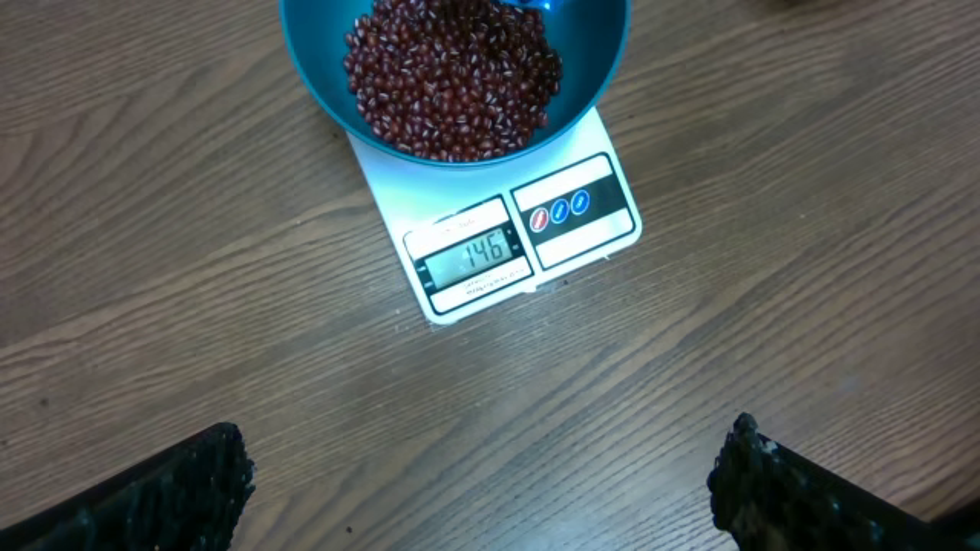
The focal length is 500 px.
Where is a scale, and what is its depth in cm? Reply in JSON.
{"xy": [498, 227], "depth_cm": 31.6}
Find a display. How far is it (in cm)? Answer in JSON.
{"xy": [478, 253], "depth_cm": 31.6}
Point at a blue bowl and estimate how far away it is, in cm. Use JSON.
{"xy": [587, 28], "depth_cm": 28.0}
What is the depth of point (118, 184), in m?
0.322
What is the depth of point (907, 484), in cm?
34.2
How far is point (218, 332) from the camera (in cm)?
32.0
